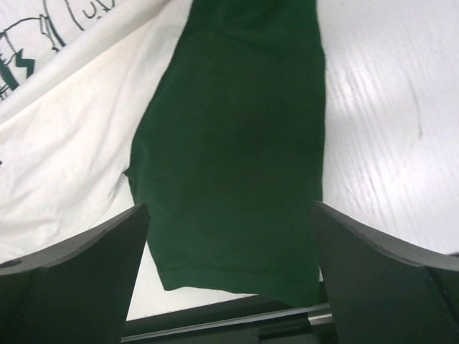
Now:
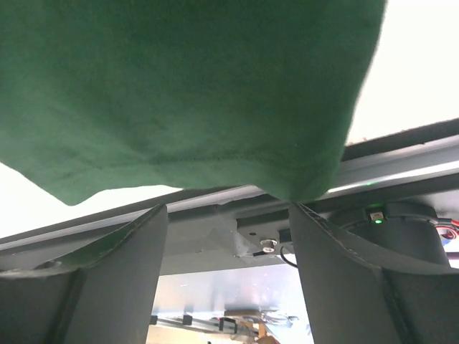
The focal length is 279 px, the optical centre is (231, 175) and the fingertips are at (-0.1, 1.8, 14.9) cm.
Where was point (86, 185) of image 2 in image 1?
[181, 279]
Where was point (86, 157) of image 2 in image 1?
[190, 260]
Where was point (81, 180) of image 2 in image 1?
[181, 274]
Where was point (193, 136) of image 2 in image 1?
[248, 258]
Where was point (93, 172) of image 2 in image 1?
[189, 270]
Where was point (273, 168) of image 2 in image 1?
[284, 281]
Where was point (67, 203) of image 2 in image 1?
[165, 289]
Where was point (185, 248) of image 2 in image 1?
out of view
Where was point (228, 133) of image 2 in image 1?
[264, 259]
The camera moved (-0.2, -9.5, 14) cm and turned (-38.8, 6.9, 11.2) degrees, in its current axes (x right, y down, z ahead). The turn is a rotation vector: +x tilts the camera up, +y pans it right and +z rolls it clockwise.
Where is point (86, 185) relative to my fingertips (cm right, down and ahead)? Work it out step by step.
In image 1: (181, 279)
Lens distortion: small
With the camera's turn undone = (181, 279) rotated by (38.8, -6.9, -11.2) degrees = (148, 95)
Shift in y = 95 - 185 = -90 px
Pixels from centre = 95 - 175 = -80 px
Depth = (focal length * move down - pixels from centre * move ahead) / shift = (279 * (-9.5) - (-80) * 14) / (-90) = (-2650.5 - (-1120)) / (-90) = -1530.5 / (-90) = 17.0 cm
Right of the camera ~ -9.0 cm
Down from the camera ~ 0.7 cm
Offset = (right, down, depth) - fingertips = (-9.0, 0.7, 17.0) - (-0.1, 1.8, 14.9) = (-8.9, -1.1, 2.1) cm
Would the fingertips close on that exact spot? no
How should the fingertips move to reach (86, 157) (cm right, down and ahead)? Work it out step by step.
In image 1: (190, 260)
Lens distortion: small
With the camera's turn undone = (190, 260) rotated by (38.8, -6.9, -11.2) degrees = (151, 75)
Shift in y = 75 - 157 = -82 px
Pixels from centre = 75 - 175 = -100 px
Depth = (focal length * move down - pixels from centre * move ahead) / shift = (279 * (-9.5) - (-100) * 14) / (-82) = (-2650.5 - (-1400)) / (-82) = -1250.5 / (-82) = 15.2 cm
Right of the camera = (x - centre x) * depth / focal length = (86 - 231) * 15.2 / 279 = -7.9 cm
Down from the camera = (y - centre y) * depth / focal length = (157 - 175) * 15.2 / 279 = -1.0 cm
Offset = (right, down, depth) - fingertips = (-7.9, -1.0, 15.2) - (-0.1, 1.8, 14.9) = (-7.8, -2.8, 0.3) cm
Would the fingertips close on that exact spot? no
